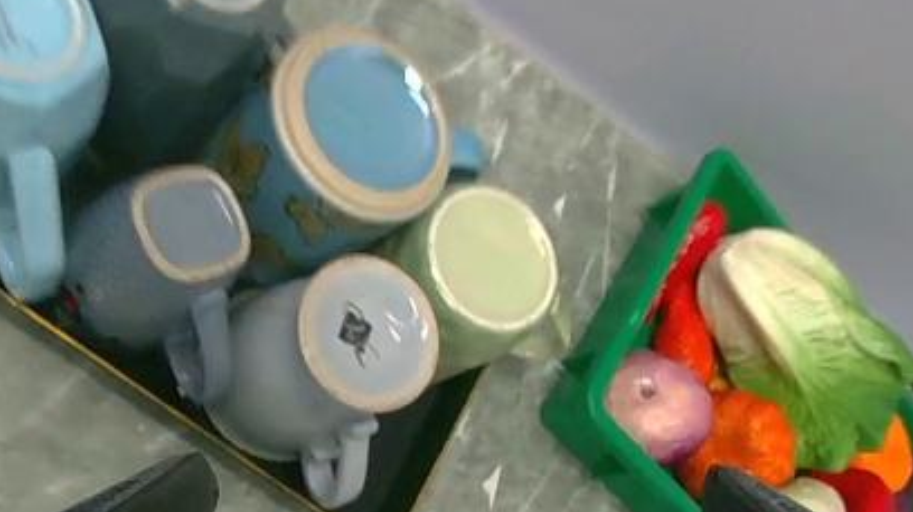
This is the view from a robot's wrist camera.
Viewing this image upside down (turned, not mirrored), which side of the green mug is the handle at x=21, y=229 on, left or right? Right.
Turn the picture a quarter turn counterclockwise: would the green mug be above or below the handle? Above.
